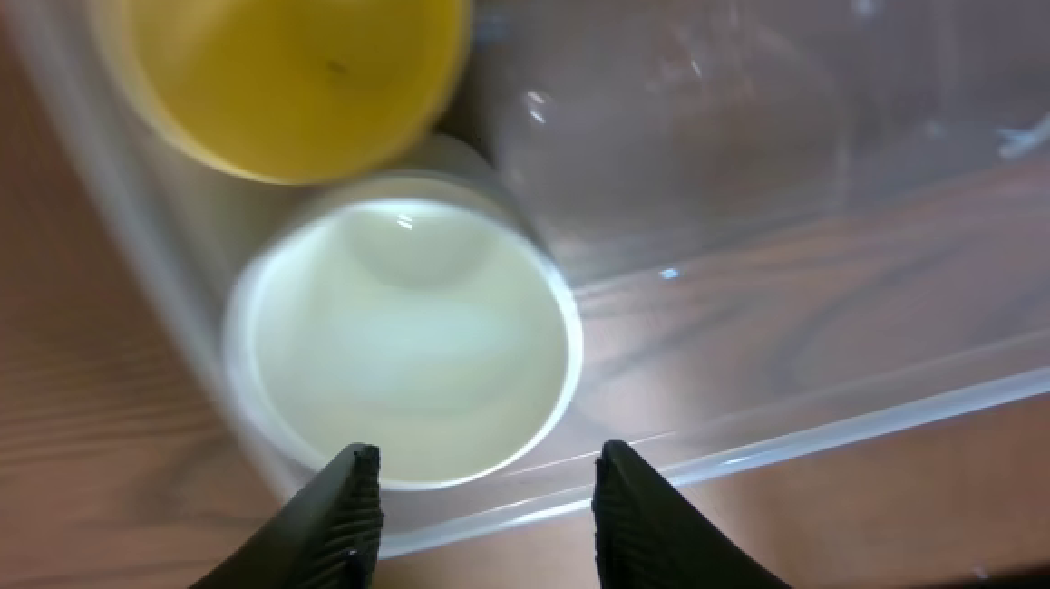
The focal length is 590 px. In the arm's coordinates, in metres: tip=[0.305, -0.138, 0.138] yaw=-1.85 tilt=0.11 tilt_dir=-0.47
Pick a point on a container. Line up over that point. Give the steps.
Container: at (753, 102)
Going straight down, the gripper lands at: (465, 222)
Offset right in the image ≈ 0.107 m
Offset up in the image ≈ 0.047 m
Image right, in the arm's axes = (cos(yaw), sin(yaw)) = (cos(-1.85), sin(-1.85)) = (-0.276, -0.961)
Image up, in the arm's axes = (-sin(yaw), cos(yaw)) = (0.961, -0.276)
Move = offset right × image right + offset up × image up = 0.107 × (-0.276, -0.961) + 0.047 × (0.961, -0.276) = (0.016, -0.116) m
Target = tip + move = (0.305, -0.138) + (0.016, -0.116) = (0.321, -0.254) m
Distance to move = √(0.016² + (-0.116)²) = 0.117 m
Lined up before moving (within 0.02 m)? 0.117 ≥ 0.02, so no
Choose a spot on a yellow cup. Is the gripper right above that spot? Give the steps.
Yellow cup: at (285, 38)
Going straight down, the gripper lands at: (465, 222)
Offset right in the image ≈ -0.060 m
Offset up in the image ≈ 0.068 m
Image right, in the arm's axes = (cos(yaw), sin(yaw)) = (cos(-1.85), sin(-1.85)) = (-0.276, -0.961)
Image up, in the arm's axes = (-sin(yaw), cos(yaw)) = (0.961, -0.276)
Move = offset right × image right + offset up × image up = -0.060 × (-0.276, -0.961) + 0.068 × (0.961, -0.276) = (0.082, 0.039) m
Target = tip + move = (0.305, -0.138) + (0.082, 0.039) = (0.387, -0.099) m
Distance to move = √(0.082² + 0.039²) = 0.091 m
Lined up (within 0.02 m)? 0.091 ≥ 0.02, so no
